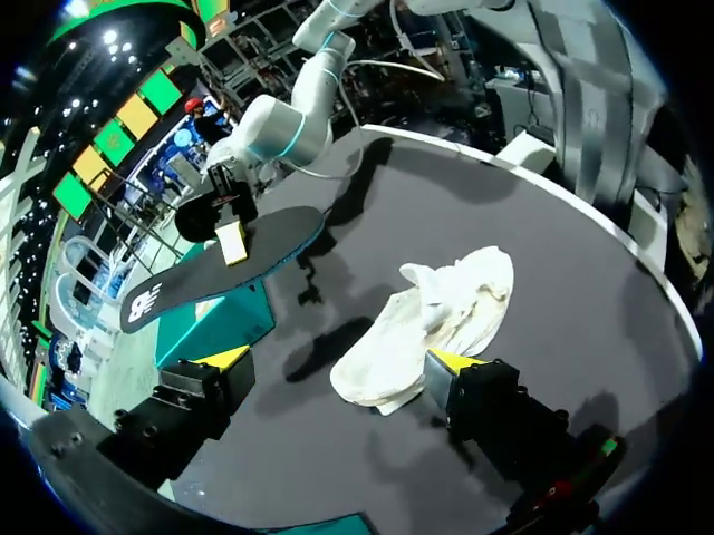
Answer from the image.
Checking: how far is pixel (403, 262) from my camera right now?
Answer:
Depth: 41.5 cm.
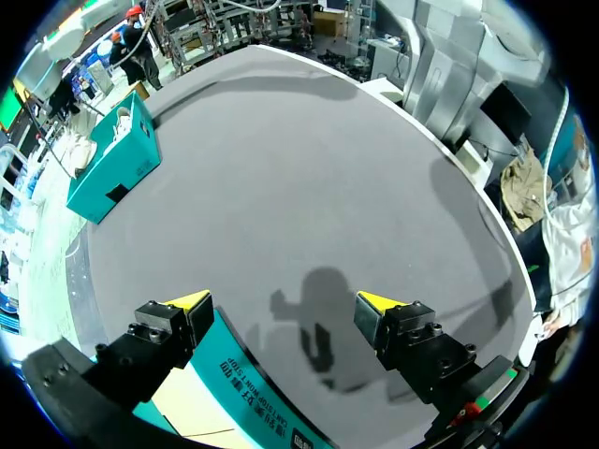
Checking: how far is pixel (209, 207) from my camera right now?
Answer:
Depth: 36.1 cm.
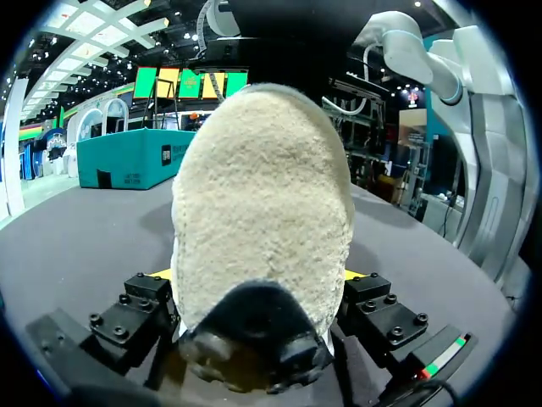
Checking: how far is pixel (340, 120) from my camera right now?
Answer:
Depth: 211.5 cm.
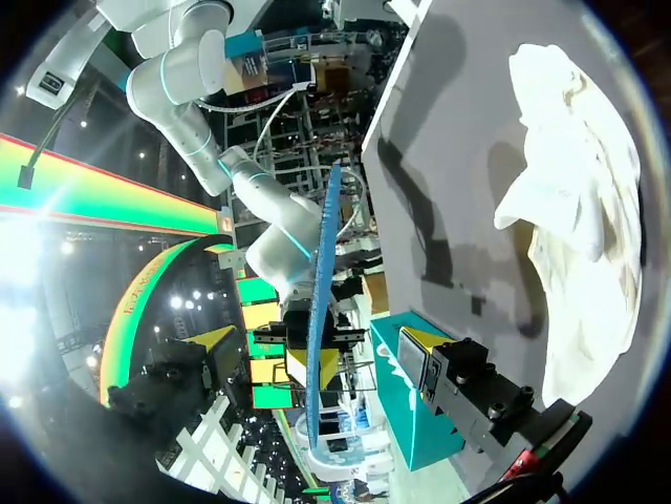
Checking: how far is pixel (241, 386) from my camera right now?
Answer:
Depth: 573.4 cm.
